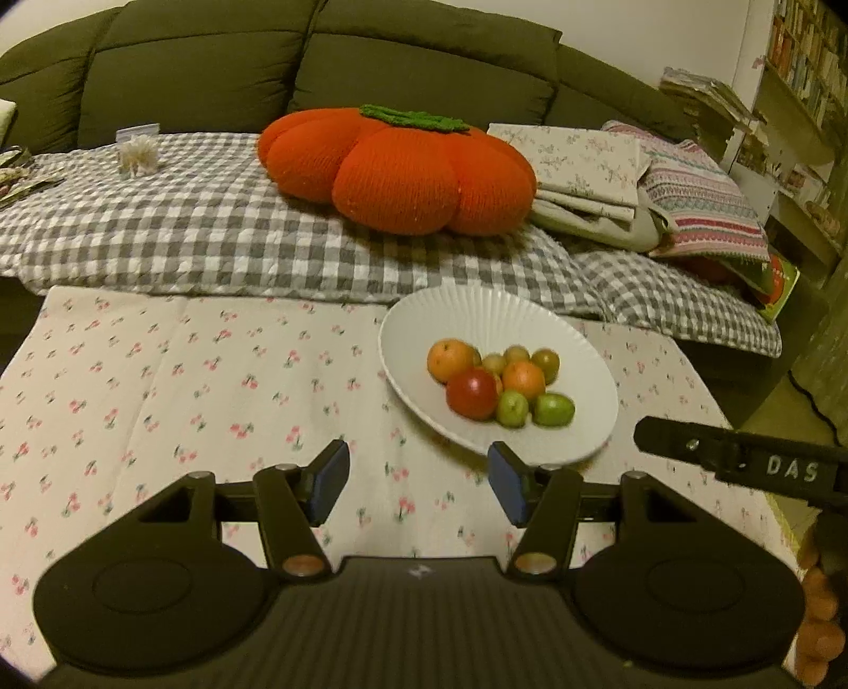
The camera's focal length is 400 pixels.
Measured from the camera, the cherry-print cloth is 25.5 centimeters away.
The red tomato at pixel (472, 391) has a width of 3.8 centimeters.
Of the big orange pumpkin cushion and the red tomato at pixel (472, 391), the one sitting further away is the big orange pumpkin cushion.
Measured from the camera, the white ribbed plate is 39.4 centimeters away.
